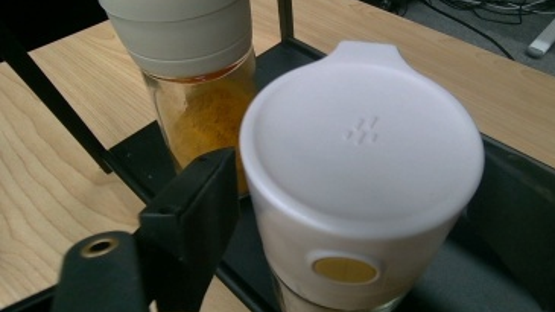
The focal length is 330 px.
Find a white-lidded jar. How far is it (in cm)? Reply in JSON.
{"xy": [175, 3], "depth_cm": 11.3}
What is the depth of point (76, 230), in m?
0.215
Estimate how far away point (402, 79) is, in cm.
9.4
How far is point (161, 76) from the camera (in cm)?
13.8
